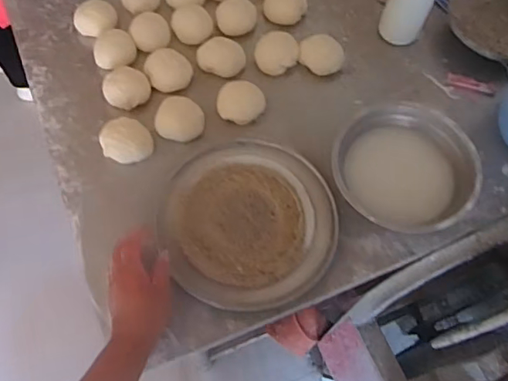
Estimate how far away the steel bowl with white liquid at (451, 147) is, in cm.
70.8
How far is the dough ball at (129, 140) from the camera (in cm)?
72.0
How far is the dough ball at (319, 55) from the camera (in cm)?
81.5
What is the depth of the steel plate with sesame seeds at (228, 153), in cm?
67.5
